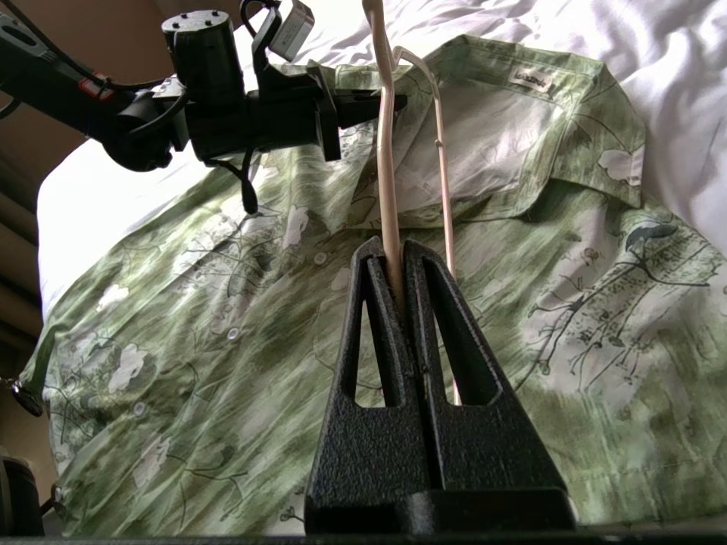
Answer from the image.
Check if pixel (x=67, y=468) is closer to camera than pixel (x=591, y=216). Answer yes or no.
Answer: No.
Measure pixel (x=581, y=471) to pixel (x=195, y=104), straight line. (in centimetres)
Answer: Approx. 39.4 centimeters.
Compute the norm of the vector from pixel (x=669, y=478) to pixel (x=582, y=474). (in centimetres)
Answer: Approx. 4.0 centimeters.
